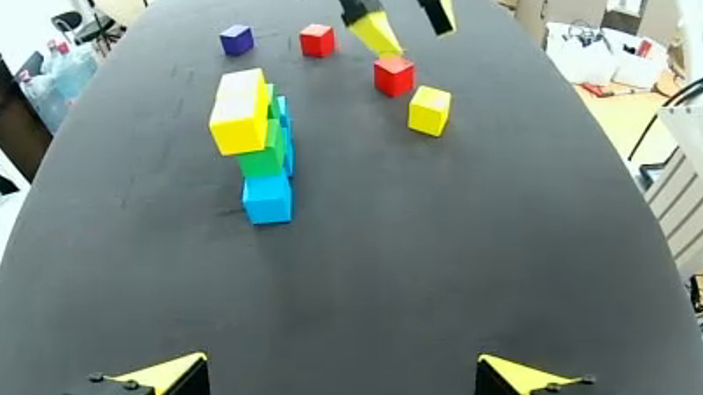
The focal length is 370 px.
To touch the yellow cube at x=431, y=105 and then the purple cube at x=236, y=39, should the gripper travel to the right or left?
Left
Tapping the purple cube at x=236, y=39 on its right edge sends it which way, toward the centre or away from the centre of the image?
Away from the centre
When rendering a z-buffer whose values increase with distance from the camera, which has the larger value, the end blue cube at x=266, y=196 or the red cube at x=317, y=39?
The red cube
If each object's y is its pixel distance from the top edge of the image, which is farther from zero, the yellow cube at x=431, y=105 or the red cube at x=317, y=39?
The yellow cube
Were the two exactly the same model, which would appear tinier in this gripper's view, the purple cube at x=236, y=39 or the end blue cube at x=266, y=196?
The purple cube
If the red cube at x=317, y=39 were shoved sideways into the yellow cube at x=431, y=105, which side of the red cube at x=317, y=39 would take the hit, left or right, as the camera sees it?
Right
